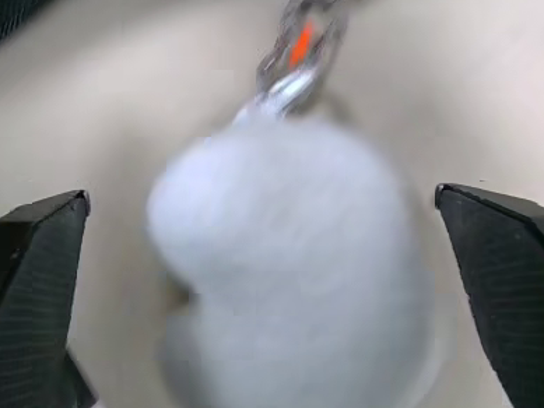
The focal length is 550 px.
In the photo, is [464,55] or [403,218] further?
[464,55]

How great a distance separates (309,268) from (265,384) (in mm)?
21

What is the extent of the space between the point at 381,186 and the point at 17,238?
0.207 ft

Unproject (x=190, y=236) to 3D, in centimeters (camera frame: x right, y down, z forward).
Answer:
(-1.4, 0.5, 9.1)

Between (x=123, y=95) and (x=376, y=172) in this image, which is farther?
(x=123, y=95)

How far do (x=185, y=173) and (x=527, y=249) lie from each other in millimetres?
54

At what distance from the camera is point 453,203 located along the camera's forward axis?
0.100 meters

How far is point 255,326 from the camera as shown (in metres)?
0.096

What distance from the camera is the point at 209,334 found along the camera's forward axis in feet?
0.316

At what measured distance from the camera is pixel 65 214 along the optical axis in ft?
0.287

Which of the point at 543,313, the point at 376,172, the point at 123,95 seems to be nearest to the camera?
the point at 543,313

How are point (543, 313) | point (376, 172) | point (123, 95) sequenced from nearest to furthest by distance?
point (543, 313) < point (376, 172) < point (123, 95)

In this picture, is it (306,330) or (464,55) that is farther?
(464,55)

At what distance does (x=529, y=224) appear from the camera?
0.083m

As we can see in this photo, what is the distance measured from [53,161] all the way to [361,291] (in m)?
0.087

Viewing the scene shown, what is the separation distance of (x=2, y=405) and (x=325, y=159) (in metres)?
0.063

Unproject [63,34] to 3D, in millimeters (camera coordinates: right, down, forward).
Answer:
(-57, -46, 141)

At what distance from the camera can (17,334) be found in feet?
0.219

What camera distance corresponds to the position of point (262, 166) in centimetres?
9.5

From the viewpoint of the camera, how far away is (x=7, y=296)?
2.52 inches

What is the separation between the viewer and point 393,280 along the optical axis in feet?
0.336

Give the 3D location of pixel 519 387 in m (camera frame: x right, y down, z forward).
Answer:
(0.036, 0.027, 0.088)
